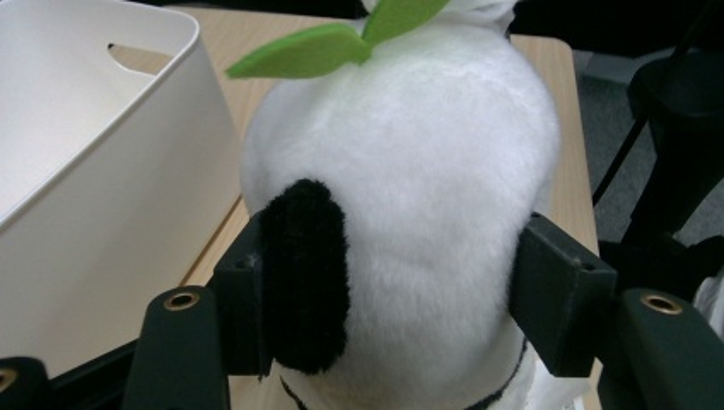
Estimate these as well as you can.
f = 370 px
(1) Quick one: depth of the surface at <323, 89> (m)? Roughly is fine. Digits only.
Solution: 0.11
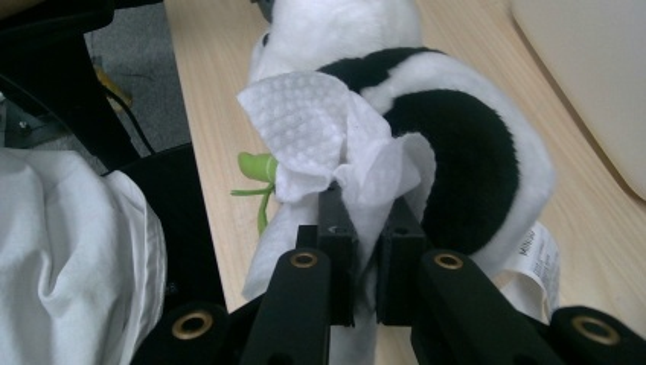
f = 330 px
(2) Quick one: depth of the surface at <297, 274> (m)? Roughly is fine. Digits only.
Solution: 0.07
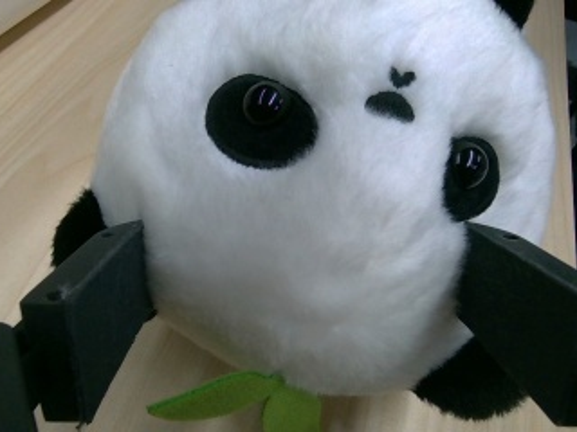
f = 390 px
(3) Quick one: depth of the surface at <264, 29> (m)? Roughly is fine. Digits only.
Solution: 0.08
